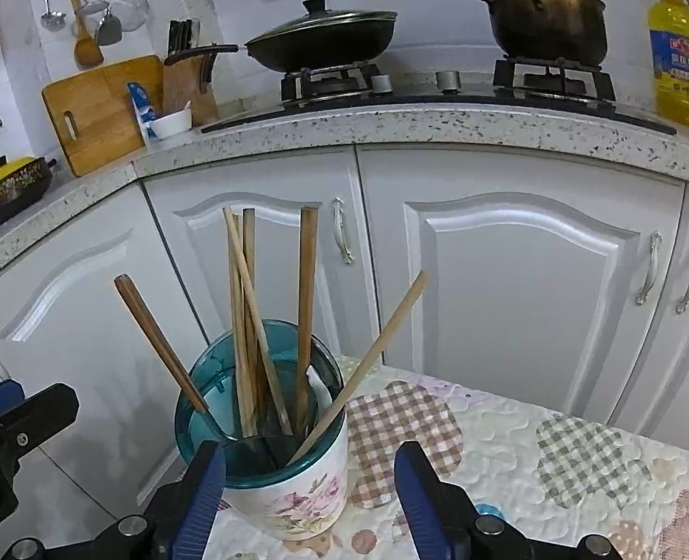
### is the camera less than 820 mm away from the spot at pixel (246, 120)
yes

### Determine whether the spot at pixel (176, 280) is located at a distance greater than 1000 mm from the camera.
no

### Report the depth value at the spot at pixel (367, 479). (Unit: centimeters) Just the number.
30.5

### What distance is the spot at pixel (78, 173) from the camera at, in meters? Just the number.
0.771

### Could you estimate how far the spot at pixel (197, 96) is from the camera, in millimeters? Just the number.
912

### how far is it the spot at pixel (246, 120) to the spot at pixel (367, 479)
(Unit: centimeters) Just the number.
57.3

